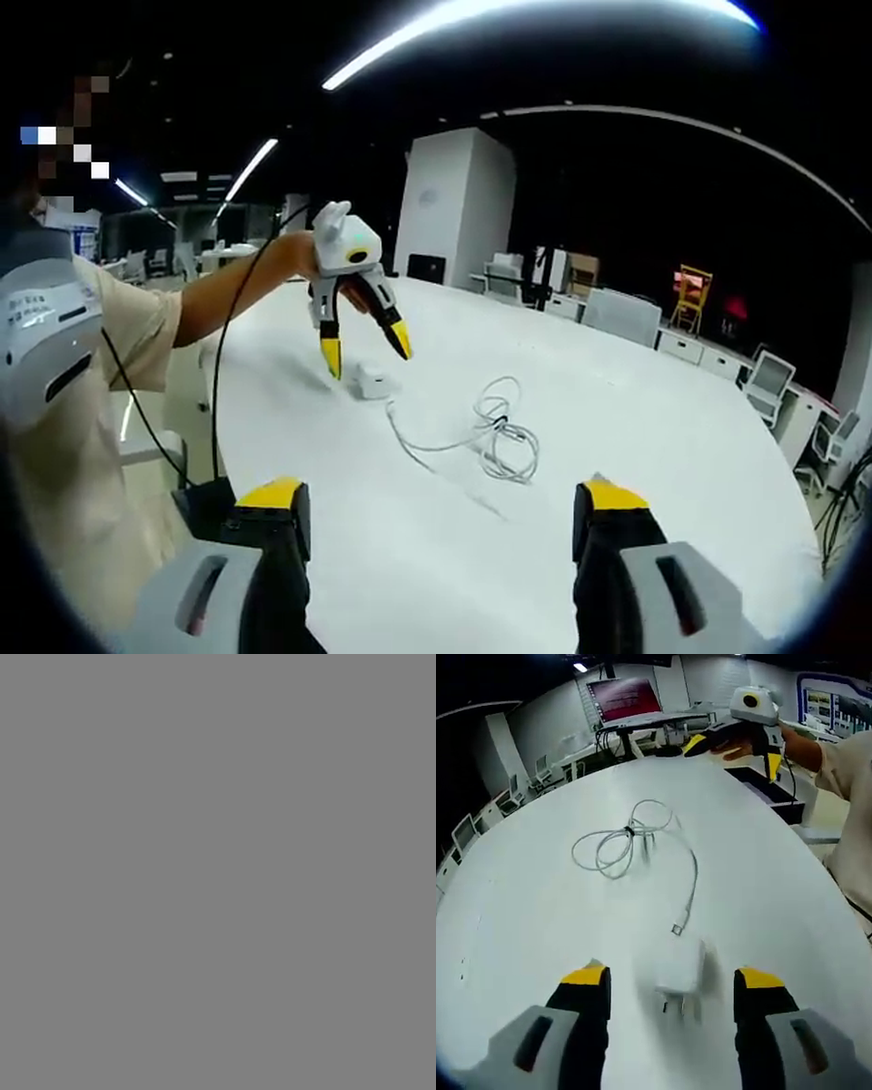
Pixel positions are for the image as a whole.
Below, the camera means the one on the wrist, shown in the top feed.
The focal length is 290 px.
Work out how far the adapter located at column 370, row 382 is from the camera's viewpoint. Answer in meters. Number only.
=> 0.327
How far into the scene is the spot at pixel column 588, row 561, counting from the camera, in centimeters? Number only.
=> 5.7
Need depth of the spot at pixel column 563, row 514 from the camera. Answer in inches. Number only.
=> 7.6
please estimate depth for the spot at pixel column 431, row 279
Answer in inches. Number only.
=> 118.4
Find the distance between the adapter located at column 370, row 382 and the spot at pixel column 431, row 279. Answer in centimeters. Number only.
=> 277.8
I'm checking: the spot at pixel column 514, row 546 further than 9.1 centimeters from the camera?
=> yep
